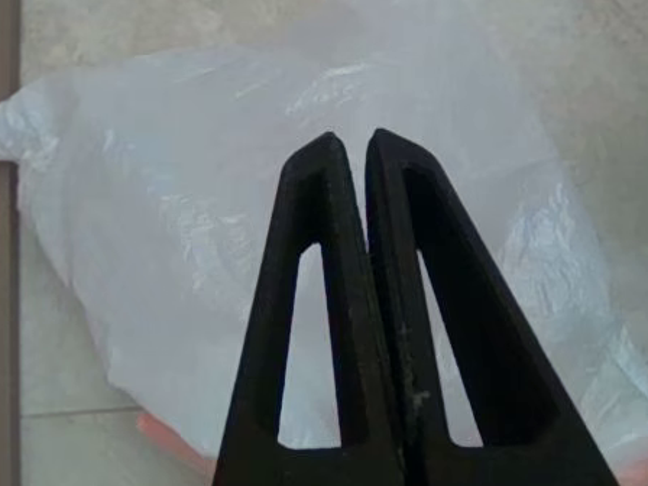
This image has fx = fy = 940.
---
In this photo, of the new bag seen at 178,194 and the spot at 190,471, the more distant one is the spot at 190,471.
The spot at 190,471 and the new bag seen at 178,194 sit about 8.9 inches from each other.
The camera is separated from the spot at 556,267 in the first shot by 25.9 inches.
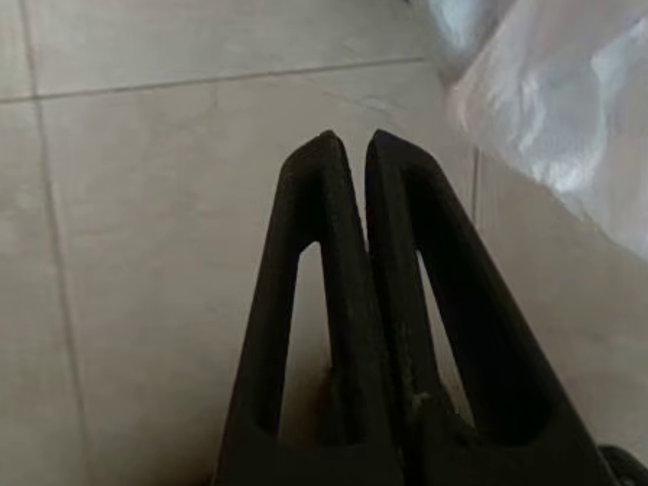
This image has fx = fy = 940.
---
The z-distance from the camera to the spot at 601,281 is 31.7 inches.
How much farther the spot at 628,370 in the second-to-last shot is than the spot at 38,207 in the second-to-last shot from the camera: 4.1 inches.
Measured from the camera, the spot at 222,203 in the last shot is 26.5 inches away.
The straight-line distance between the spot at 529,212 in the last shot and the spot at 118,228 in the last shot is 12.6 inches.
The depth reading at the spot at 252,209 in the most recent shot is 26.8 inches.
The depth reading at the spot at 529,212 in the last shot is 29.7 inches.
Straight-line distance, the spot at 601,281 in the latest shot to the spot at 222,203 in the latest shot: 13.2 inches.
